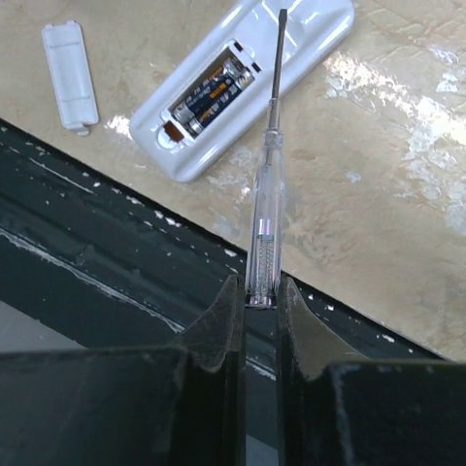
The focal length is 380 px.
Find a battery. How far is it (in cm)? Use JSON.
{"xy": [201, 97], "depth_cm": 19.9}
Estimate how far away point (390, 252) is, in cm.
23.0
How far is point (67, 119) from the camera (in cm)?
22.7
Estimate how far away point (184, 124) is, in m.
0.205
